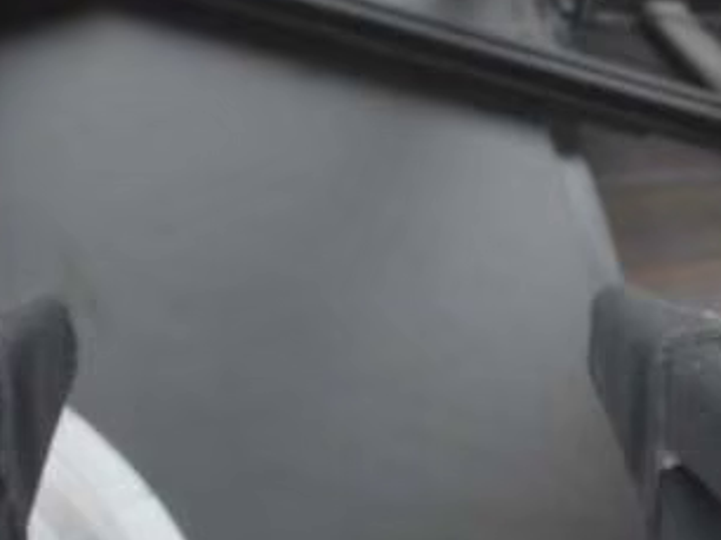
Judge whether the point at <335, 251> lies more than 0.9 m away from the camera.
no
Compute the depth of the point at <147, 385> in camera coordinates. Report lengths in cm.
48.1 cm
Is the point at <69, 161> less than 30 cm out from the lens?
no
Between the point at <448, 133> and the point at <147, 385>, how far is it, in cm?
22.9 cm
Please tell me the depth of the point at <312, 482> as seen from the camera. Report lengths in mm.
477 mm
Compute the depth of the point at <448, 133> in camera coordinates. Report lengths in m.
0.659 m
